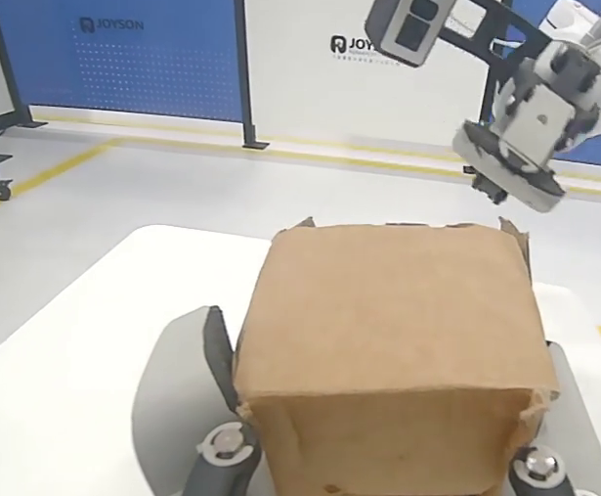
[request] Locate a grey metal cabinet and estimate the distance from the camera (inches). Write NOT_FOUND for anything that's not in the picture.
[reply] NOT_FOUND
